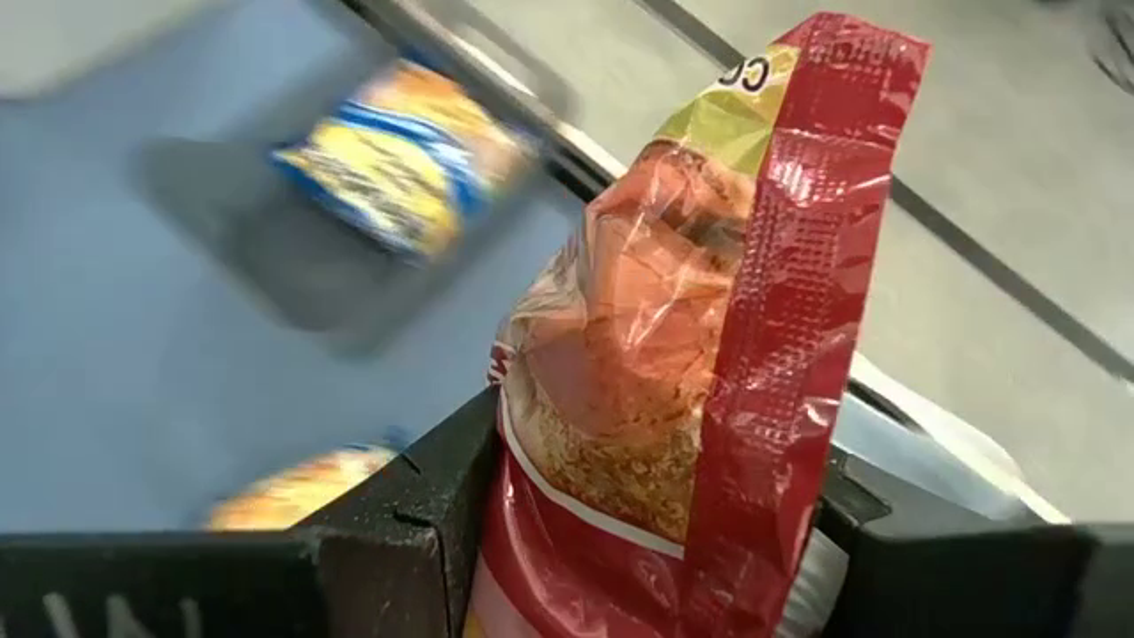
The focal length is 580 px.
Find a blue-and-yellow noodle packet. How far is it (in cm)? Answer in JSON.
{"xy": [408, 160], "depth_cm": 33.5}
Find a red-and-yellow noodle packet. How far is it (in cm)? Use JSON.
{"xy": [679, 334], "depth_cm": 6.8}
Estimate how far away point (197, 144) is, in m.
0.362
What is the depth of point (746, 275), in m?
0.065
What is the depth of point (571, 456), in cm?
7.2
